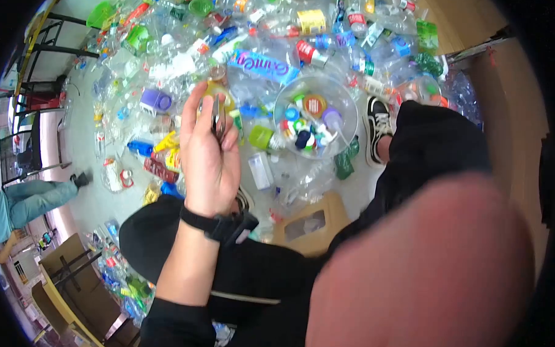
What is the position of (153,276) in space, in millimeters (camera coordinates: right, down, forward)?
(-178, 148, 195)

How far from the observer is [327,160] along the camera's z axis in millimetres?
645

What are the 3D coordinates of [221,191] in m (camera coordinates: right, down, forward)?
(-0.066, 0.021, 0.213)

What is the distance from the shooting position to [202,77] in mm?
548

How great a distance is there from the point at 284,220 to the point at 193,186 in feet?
1.844

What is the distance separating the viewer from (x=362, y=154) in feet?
2.184

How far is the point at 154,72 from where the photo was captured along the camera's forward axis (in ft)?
1.681

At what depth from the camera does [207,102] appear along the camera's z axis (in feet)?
0.702

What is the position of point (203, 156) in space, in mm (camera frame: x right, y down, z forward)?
(-81, -19, 193)

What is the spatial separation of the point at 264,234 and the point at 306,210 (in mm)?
207

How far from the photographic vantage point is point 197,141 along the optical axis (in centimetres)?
19.3

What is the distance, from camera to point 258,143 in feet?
2.158

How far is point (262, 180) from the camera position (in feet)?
2.253

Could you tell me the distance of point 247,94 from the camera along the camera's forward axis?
0.649 meters
